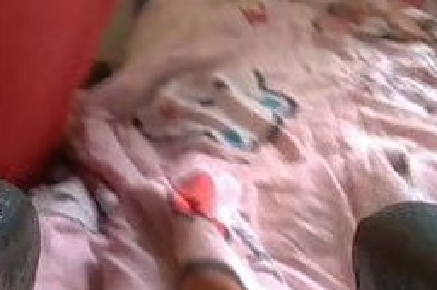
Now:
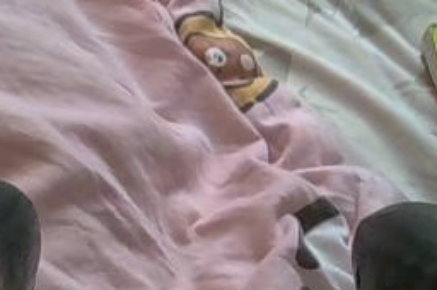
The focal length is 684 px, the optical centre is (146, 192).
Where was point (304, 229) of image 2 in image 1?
out of view
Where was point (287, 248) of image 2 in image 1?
out of view
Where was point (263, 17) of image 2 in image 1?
out of view
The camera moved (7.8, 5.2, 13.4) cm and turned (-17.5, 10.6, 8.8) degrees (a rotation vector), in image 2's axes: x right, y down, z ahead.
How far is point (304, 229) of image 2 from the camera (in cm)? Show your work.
Same point in image 1: out of view, so can't triangulate
Estimated depth ≈ 25.2 cm
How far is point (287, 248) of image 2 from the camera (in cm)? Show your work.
Same point in image 1: out of view, so can't triangulate
Estimated depth ≈ 23.8 cm
